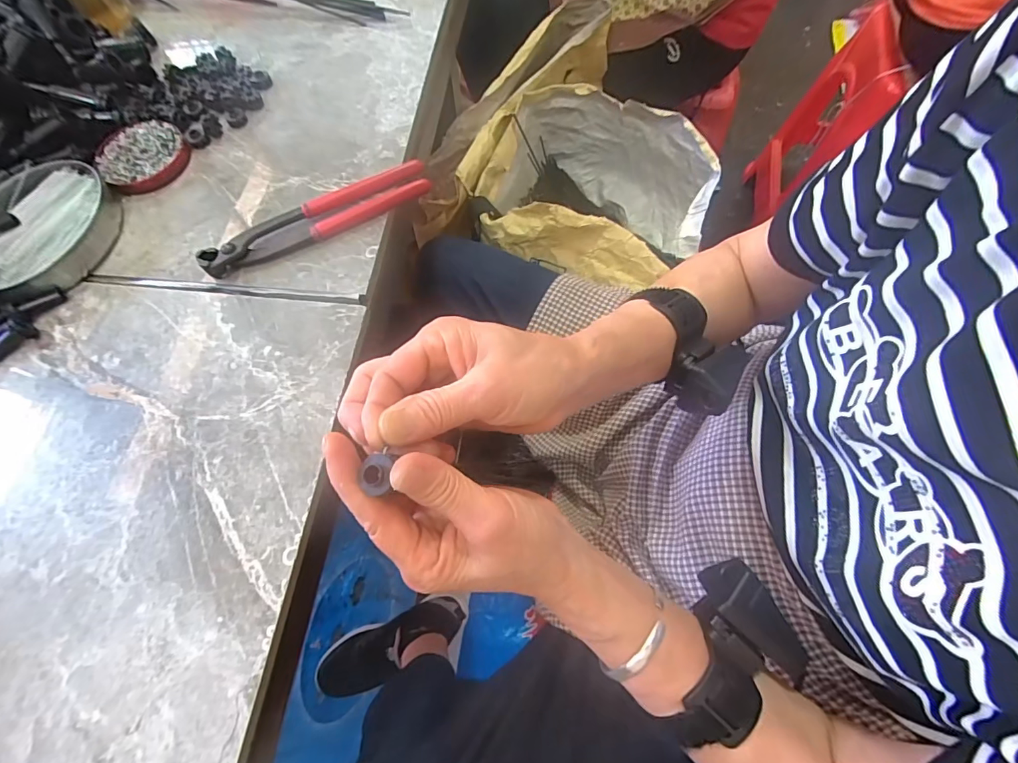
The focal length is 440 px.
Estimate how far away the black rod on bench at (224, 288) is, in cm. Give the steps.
Edges: (87, 278), (366, 301)
True span ≈ 23.7 cm
Span in pixels = √((366 − 87)² + (301 − 278)²) = 280 px
Distance = focal length × true span ÷ span in pixels = 440 × 23.7 ÷ 280 = 37.2 cm
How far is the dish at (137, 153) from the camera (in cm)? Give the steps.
Edges: (105, 182), (182, 134)
True span ≈ 8.7 cm
Span in pixels = √((182 − 105)² + (182 − 134)²) = 91 px
Distance = focal length × true span ÷ span in pixels = 440 × 8.7 ÷ 91 = 42.1 cm
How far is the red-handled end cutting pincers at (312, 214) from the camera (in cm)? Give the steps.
Edges: (197, 264), (424, 169)
True span ≈ 21.6 cm
Span in pixels = √((424 − 197)² + (264 − 169)²) = 246 px
Distance = focal length × true span ÷ span in pixels = 440 × 21.6 ÷ 246 = 38.6 cm
